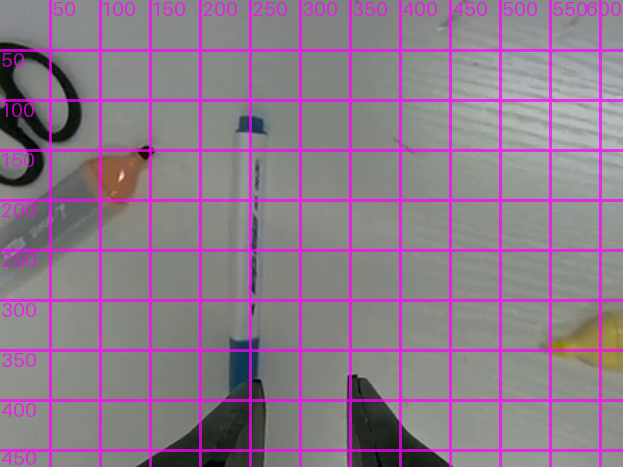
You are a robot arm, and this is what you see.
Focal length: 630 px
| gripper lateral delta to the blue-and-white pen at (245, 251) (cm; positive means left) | 3 |
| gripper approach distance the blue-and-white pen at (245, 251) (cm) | 11 |
